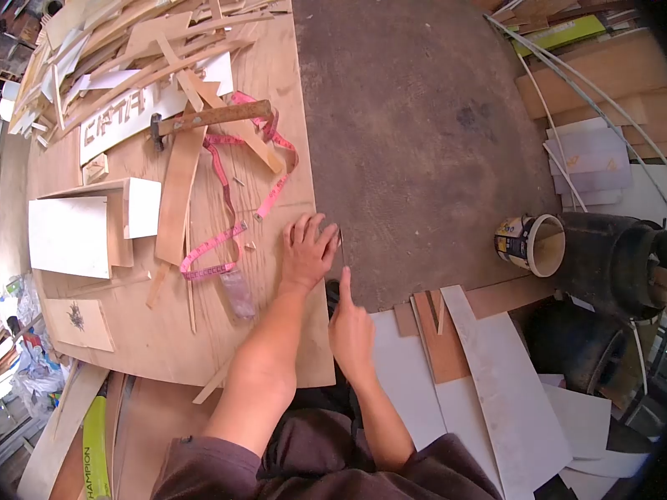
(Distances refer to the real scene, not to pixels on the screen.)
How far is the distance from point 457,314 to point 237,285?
110.2 centimetres

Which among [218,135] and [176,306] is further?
[176,306]

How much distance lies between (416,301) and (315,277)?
0.970m

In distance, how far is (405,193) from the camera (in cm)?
127.9

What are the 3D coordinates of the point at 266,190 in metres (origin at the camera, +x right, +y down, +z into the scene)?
(-0.135, -0.122, 0.502)

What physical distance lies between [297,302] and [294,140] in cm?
32.4

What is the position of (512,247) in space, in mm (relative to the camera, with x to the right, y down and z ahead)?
(956, -3, 1121)

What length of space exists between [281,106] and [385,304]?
109.9cm

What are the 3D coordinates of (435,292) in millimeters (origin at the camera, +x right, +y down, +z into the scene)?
(558, 235, 1310)

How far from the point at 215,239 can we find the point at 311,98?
1.029 metres

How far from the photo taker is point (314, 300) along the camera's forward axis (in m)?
0.536

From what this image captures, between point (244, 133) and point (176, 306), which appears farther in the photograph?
point (176, 306)

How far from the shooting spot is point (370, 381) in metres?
0.375

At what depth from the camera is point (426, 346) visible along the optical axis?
43.65 inches

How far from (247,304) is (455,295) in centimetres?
115.1

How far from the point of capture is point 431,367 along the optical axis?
1.019 meters

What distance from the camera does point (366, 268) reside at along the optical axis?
1302mm

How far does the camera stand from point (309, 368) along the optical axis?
0.562 meters

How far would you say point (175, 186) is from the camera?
1.506 feet

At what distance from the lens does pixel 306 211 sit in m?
0.501
